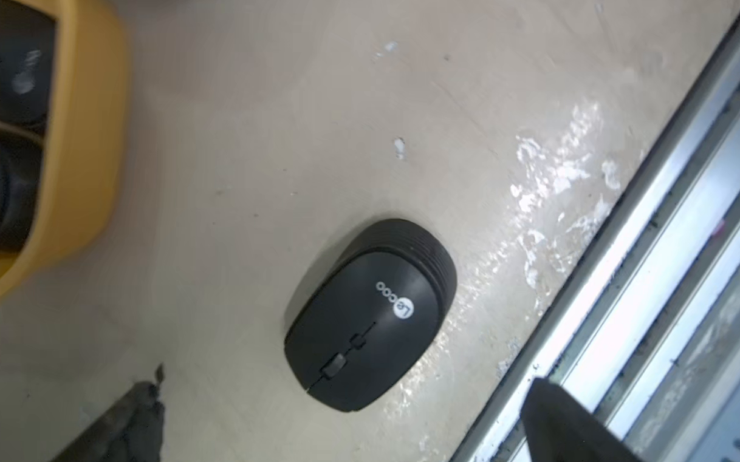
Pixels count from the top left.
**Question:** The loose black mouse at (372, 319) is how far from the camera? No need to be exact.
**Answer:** 202 mm.

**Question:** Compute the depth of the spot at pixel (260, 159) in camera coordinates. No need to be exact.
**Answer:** 216 mm.

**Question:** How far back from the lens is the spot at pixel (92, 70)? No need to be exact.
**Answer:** 165 mm.

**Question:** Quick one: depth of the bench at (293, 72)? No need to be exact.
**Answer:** 209 mm.

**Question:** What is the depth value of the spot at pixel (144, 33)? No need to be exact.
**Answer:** 207 mm.

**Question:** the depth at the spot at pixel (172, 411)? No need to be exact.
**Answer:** 234 mm.

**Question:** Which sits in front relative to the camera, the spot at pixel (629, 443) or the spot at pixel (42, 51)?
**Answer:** The spot at pixel (42, 51).

